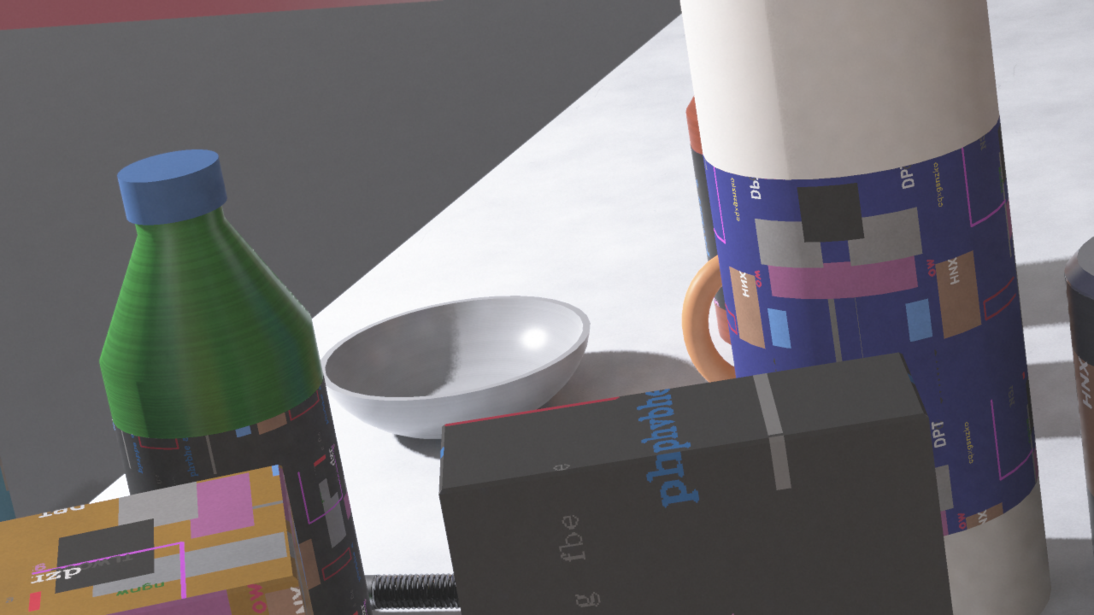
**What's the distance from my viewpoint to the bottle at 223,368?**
About 30.3 inches.

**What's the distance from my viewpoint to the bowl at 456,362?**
About 42.8 inches.

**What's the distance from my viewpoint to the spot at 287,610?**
About 20.8 inches.

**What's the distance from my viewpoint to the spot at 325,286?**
About 162.5 inches.

